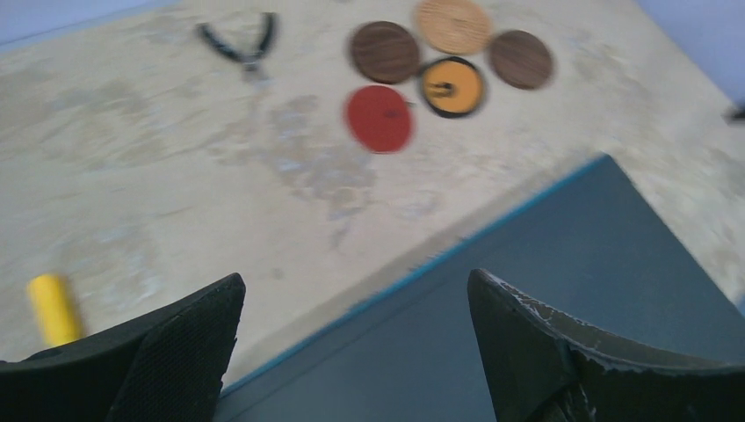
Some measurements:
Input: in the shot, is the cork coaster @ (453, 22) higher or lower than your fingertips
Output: Higher
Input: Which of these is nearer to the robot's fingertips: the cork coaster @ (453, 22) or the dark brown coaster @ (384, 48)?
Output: The dark brown coaster
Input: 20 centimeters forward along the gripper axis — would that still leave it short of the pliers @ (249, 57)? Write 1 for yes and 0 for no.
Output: 1
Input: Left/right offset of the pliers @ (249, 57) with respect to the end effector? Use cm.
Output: Left: 13.0 centimeters
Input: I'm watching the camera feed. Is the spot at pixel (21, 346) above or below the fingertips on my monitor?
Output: Below
